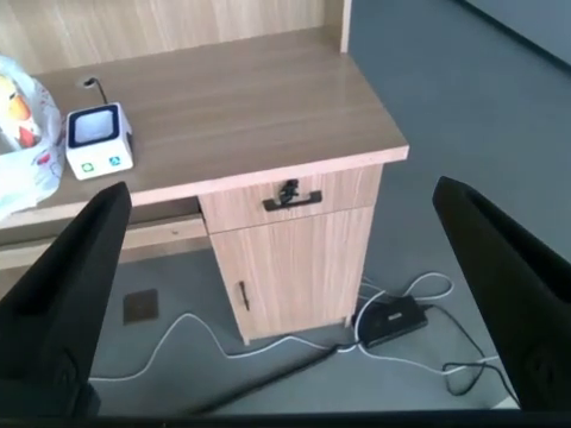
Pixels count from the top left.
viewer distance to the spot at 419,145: 1821 millimetres
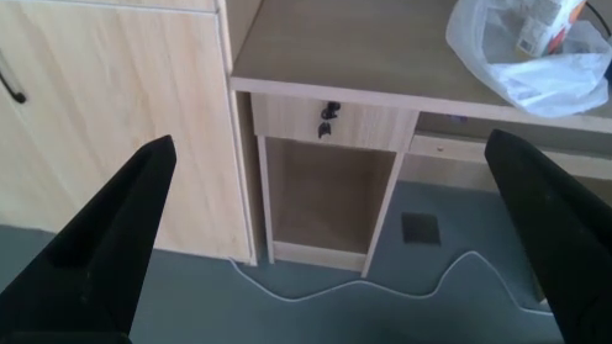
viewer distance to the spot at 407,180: 1354 millimetres
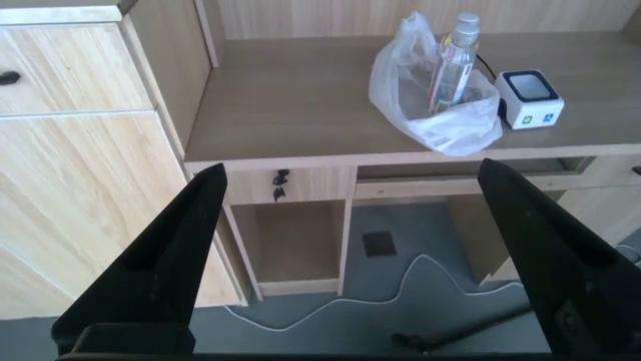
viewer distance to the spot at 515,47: 876 millimetres
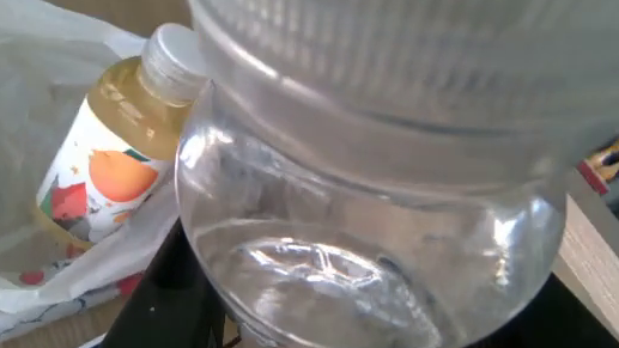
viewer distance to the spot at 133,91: 193 millimetres
